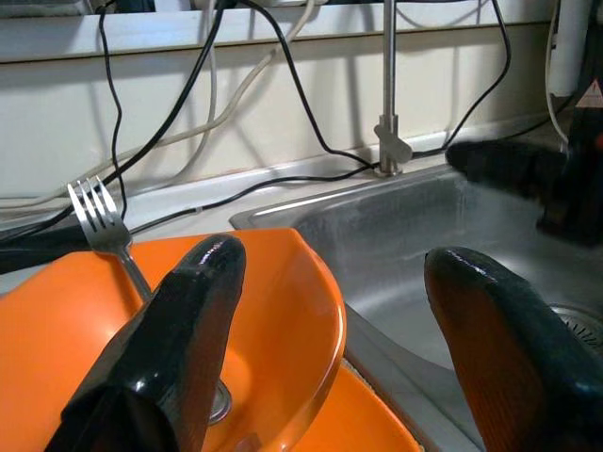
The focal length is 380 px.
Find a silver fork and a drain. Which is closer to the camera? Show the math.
Silver fork: pixel (105, 231), depth ≈ 26.4 cm
Drain: pixel (585, 325), depth ≈ 53.4 cm
Comparison: 26.4 < 53.4
Answer: silver fork
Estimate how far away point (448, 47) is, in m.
0.64
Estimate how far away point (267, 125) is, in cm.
55.4
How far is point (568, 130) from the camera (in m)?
0.65
